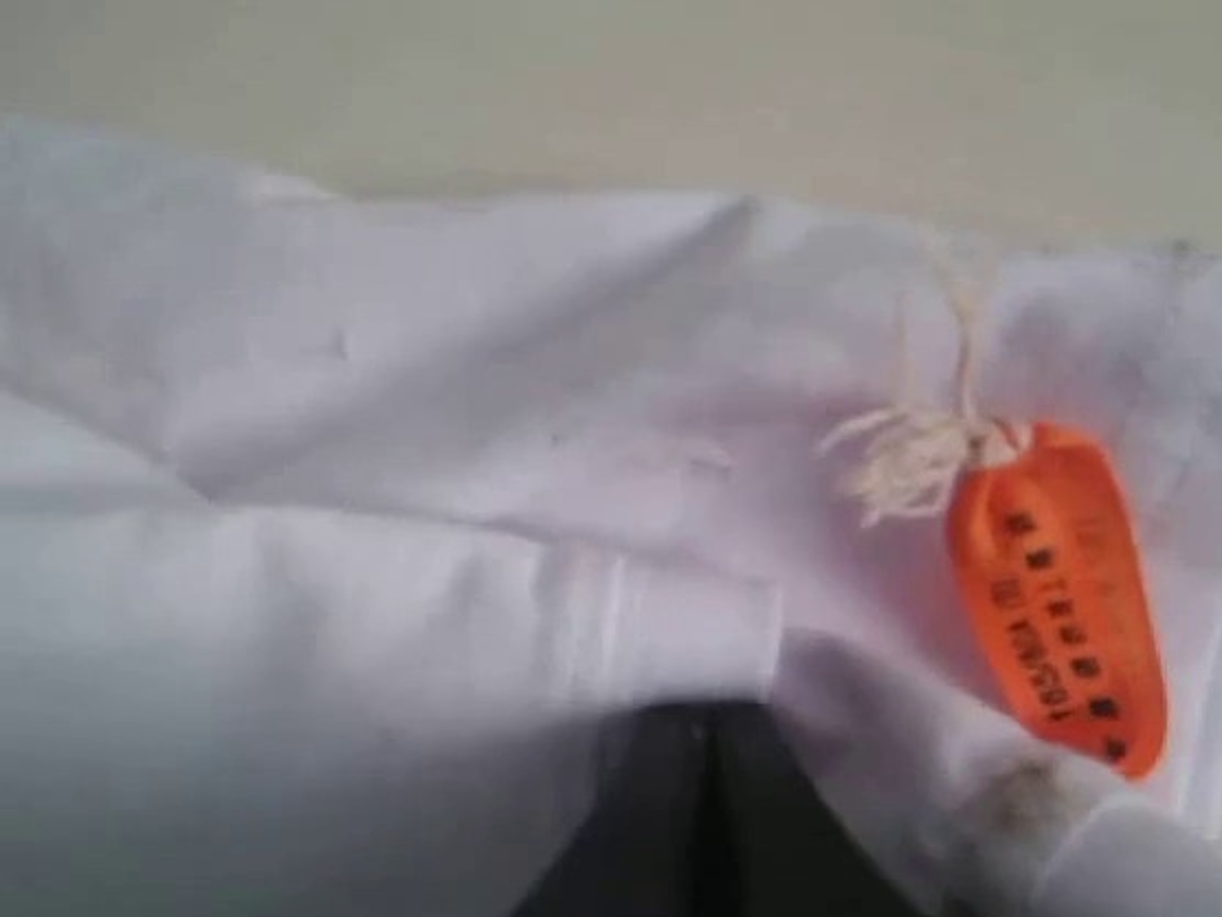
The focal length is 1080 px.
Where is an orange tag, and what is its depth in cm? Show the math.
Pixel: (1042, 548)
Edges: (976, 628), (1144, 586)
Apparent size = √((1144 − 976)² + (628 − 586)²) = 173 px
Real size ≈ 1.7 cm
Depth = focal length × real size / apparent size = 1080 × 1.7 / 173 = 10.6 cm
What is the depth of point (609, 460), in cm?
12.3
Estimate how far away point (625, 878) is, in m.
0.081
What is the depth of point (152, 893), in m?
0.120
